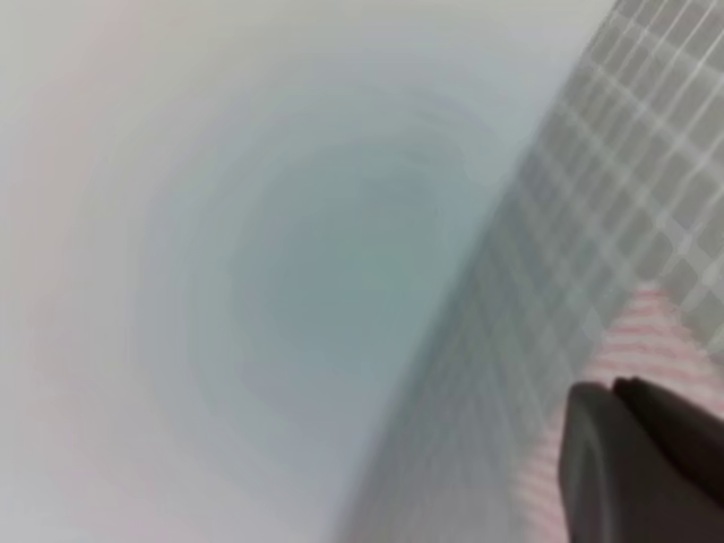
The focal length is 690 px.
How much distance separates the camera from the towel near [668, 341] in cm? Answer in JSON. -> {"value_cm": 36.5}
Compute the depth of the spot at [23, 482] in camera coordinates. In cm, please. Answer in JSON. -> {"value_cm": 87.3}
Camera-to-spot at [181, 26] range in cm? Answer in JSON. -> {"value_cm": 63.0}
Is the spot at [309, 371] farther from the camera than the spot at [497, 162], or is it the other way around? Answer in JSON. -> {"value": "spot at [309, 371]"}
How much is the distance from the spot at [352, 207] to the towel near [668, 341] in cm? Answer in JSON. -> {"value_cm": 41.0}
